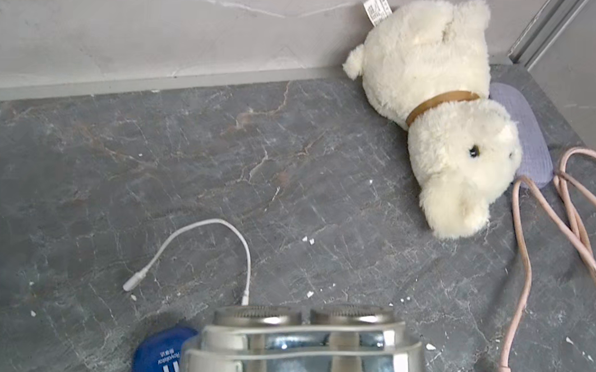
measured distance the electric shaver @ (292, 354) to the spot at (392, 208) ... 14.4 inches
depth of the electric shaver @ (292, 354) ... 2.6 inches
less depth (the spot at (507, 147) vs the spot at (164, 88)) ... the spot at (507, 147)
farther one between the spot at (461, 266) and the spot at (134, 247) ... the spot at (461, 266)
distance from camera to the spot at (447, 245) ... 16.0 inches
camera range to the spot at (206, 107) ... 17.3 inches
the spot at (392, 208) depth value ... 16.4 inches
distance from the spot at (164, 88) to the spot at (507, 147) ... 14.8 inches
